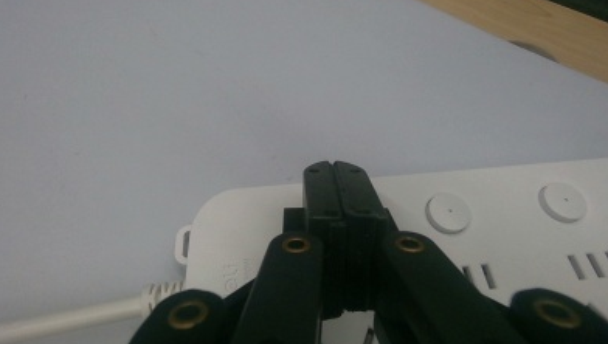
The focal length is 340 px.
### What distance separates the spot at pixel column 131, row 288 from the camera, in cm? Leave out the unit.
13.1

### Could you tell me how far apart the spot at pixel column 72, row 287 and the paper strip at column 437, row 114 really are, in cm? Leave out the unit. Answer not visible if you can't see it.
not visible

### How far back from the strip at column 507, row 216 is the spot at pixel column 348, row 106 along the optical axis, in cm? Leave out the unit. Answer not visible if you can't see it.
6.4

